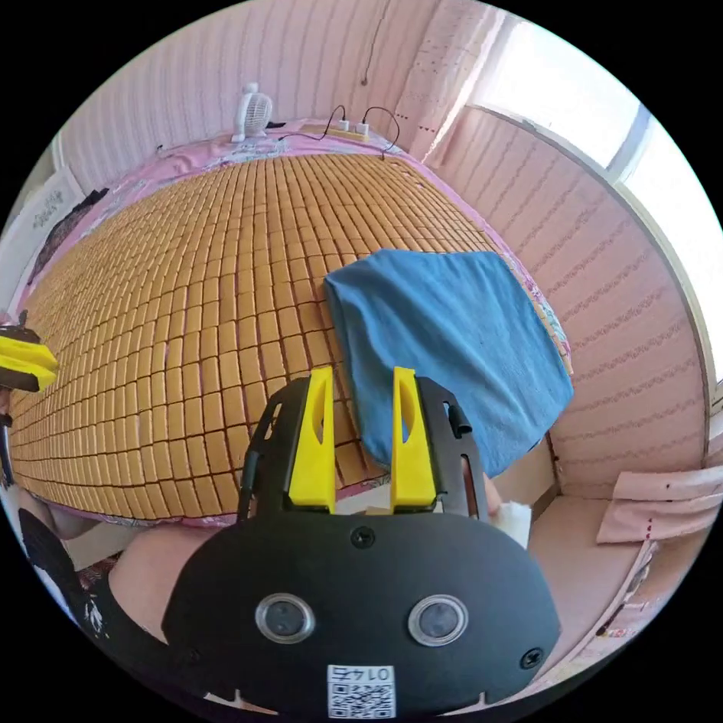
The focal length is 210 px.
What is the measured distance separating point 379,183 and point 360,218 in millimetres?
230

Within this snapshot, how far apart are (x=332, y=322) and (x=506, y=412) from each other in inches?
9.80

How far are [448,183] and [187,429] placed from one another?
70.96 inches

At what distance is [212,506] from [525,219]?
1.491 meters

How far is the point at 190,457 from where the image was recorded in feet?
0.563

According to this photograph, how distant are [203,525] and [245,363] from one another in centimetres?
19.1

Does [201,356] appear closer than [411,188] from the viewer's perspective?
Yes

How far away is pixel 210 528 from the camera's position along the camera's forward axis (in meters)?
0.150

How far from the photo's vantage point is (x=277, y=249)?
0.985ft

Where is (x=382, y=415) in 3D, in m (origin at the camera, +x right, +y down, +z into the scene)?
(0.021, 0.054, 0.209)

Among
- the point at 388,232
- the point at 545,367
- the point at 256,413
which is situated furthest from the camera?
the point at 388,232

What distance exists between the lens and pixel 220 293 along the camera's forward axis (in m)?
0.254

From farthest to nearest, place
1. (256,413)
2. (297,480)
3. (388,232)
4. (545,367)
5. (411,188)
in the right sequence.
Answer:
(411,188), (388,232), (545,367), (256,413), (297,480)

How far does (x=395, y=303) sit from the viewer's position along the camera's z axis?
25.8 cm

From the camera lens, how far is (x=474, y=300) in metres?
0.301

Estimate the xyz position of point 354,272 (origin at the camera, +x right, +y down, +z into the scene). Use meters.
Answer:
(-0.009, -0.117, 0.270)

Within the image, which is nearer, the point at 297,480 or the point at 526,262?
the point at 297,480

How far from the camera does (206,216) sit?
0.325 metres

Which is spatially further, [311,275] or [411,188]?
[411,188]

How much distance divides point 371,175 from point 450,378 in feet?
2.021

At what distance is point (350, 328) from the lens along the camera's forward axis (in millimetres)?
244

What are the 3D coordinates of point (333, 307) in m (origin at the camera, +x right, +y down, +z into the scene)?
(-0.036, -0.068, 0.263)

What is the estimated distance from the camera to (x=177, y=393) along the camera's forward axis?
0.194m
